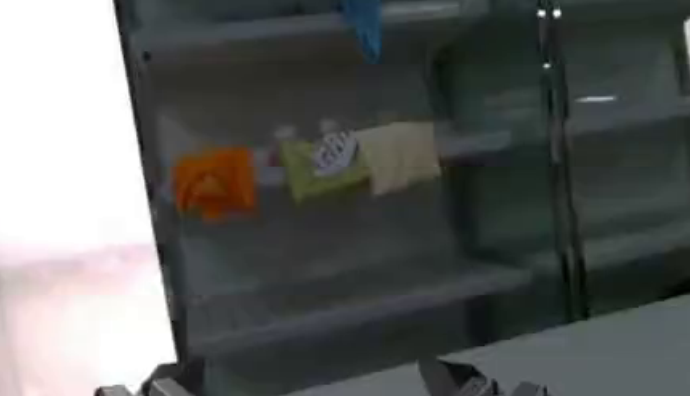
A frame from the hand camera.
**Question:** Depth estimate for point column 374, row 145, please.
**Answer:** The camera is separated from point column 374, row 145 by 1.30 m.

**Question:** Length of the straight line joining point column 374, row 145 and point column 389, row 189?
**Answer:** The straight-line distance between point column 374, row 145 and point column 389, row 189 is 0.11 m.

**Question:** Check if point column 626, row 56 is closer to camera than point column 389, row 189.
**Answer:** nope

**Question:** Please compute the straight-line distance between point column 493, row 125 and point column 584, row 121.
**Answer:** The distance separating point column 493, row 125 and point column 584, row 121 is roughly 0.22 m.

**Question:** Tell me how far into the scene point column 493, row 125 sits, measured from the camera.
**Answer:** The camera depth at point column 493, row 125 is 1.52 m.

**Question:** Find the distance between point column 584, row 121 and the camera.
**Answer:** The camera depth at point column 584, row 121 is 1.44 m.

